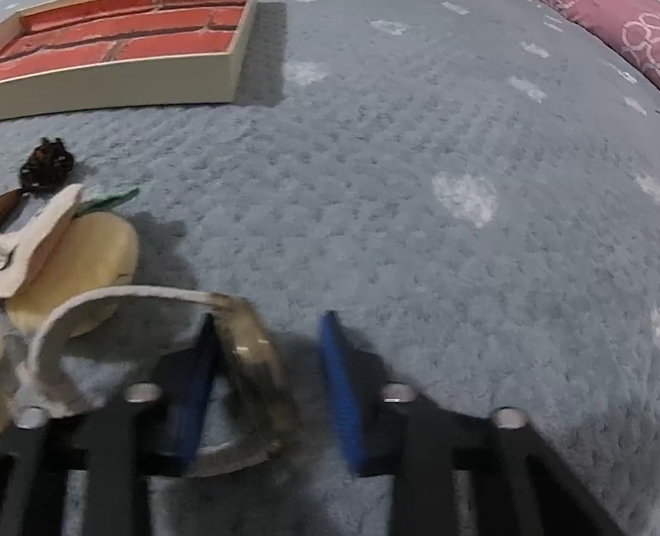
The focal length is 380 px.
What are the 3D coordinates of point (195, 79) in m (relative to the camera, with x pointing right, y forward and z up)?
(-0.078, 0.195, 0.112)

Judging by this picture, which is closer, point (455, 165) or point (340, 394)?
point (340, 394)

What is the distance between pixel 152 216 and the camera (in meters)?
0.158

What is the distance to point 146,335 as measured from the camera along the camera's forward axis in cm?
12.6

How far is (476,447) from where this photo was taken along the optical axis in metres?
0.071

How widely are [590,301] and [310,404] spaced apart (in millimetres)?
134

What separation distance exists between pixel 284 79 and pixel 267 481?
0.775 feet

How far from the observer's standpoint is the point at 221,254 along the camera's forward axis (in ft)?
0.494

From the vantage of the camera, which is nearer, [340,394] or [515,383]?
[340,394]

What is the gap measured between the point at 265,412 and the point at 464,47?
35.2 centimetres

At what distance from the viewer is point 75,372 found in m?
0.112

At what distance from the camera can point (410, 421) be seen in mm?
75

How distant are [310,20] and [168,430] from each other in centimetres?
36.3

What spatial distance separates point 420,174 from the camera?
0.188 metres

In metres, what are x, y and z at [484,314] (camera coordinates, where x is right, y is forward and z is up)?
(0.061, 0.141, -0.019)

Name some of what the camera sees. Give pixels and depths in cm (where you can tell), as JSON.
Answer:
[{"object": "pink bolster", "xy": [606, 10]}, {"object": "white-strap watch", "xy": [249, 361], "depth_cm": 9.0}]

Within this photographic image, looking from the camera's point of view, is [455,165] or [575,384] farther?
[455,165]

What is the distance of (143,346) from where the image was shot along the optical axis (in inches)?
4.87
